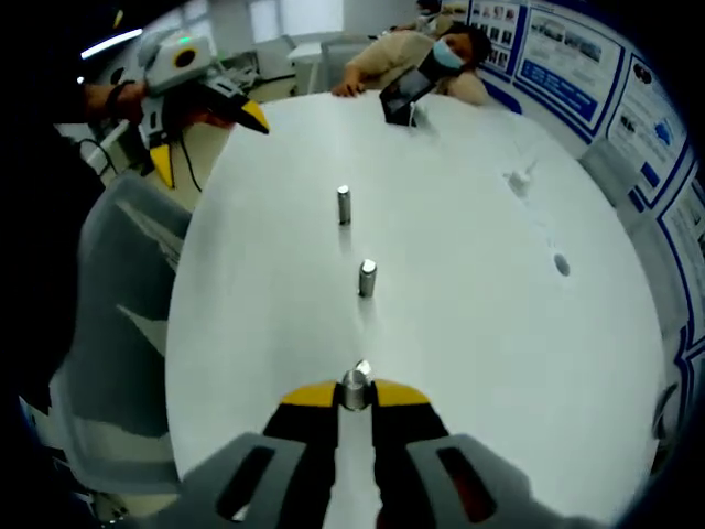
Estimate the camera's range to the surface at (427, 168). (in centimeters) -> It's roughly 36.0 centimeters from the lens.
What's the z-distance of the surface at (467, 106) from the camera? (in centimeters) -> About 56.3 centimeters from the camera.
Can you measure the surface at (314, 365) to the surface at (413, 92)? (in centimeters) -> Close to 54.5 centimeters.
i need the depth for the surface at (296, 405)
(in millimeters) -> It's 78 millimeters away.
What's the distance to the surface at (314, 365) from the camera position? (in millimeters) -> 212 millimeters.
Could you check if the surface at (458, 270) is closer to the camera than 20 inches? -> Yes
